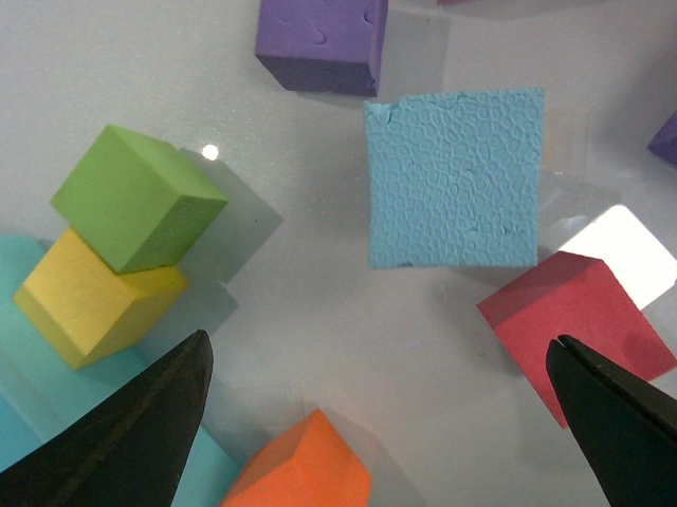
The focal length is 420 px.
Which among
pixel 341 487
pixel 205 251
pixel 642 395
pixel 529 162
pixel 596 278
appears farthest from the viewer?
pixel 205 251

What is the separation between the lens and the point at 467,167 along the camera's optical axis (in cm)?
14.7

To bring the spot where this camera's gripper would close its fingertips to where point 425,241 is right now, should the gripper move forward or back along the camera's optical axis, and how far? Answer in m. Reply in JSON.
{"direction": "forward", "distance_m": 0.049}

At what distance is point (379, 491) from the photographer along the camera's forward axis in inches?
10.86

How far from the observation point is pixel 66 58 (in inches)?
11.99

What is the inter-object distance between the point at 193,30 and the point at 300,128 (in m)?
0.103

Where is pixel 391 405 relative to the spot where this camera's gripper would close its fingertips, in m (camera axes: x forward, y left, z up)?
(0.171, -0.026, -0.073)

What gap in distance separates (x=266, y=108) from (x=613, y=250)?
232 millimetres

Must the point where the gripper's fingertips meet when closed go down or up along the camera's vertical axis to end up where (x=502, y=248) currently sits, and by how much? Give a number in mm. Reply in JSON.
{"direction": "up", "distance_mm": 25}

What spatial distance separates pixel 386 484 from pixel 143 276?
204 millimetres

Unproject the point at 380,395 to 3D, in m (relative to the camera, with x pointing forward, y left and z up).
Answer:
(0.274, -0.027, -0.088)

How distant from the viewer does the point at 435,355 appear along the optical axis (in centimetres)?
26.7

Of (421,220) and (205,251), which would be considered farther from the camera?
(205,251)

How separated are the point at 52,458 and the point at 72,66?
332mm

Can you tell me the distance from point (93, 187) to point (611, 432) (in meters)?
0.252

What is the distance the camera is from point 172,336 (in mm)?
299

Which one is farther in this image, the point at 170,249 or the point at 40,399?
the point at 170,249

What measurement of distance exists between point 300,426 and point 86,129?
0.848 ft

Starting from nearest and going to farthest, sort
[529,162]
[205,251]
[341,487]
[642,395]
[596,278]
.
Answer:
1. [642,395]
2. [529,162]
3. [596,278]
4. [341,487]
5. [205,251]

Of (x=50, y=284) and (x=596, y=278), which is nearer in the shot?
(x=596, y=278)

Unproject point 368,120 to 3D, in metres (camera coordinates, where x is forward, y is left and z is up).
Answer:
(0.149, -0.011, 0.049)

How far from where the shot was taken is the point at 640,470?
0.075 meters

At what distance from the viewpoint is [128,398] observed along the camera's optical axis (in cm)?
7.5

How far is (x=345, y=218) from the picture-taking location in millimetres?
274

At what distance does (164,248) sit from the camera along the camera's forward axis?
0.843ft

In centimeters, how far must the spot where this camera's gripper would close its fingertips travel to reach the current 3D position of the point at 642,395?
5.3

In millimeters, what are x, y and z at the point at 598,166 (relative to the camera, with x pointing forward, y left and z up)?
(245, -152, 55)
